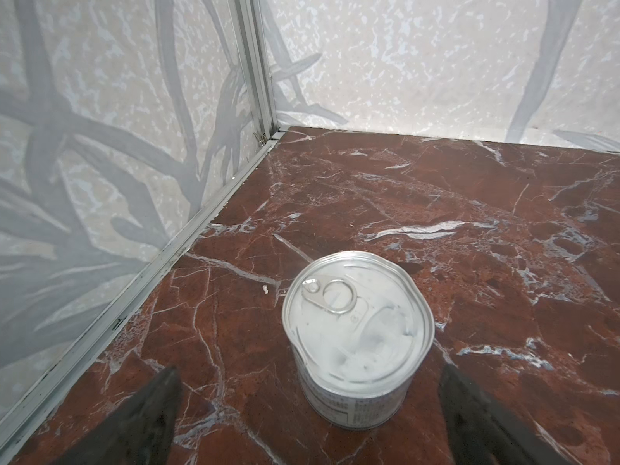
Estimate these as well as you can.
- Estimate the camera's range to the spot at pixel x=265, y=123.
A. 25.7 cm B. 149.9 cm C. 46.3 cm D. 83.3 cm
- C
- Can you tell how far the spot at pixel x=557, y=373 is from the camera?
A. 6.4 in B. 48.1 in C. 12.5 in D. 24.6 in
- A
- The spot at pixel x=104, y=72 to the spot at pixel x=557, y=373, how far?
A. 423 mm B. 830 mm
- A
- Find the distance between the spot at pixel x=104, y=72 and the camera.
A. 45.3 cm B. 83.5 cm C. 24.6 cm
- C
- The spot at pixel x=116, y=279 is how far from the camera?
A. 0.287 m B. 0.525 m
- A
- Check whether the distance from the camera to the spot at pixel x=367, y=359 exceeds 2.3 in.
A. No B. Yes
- B
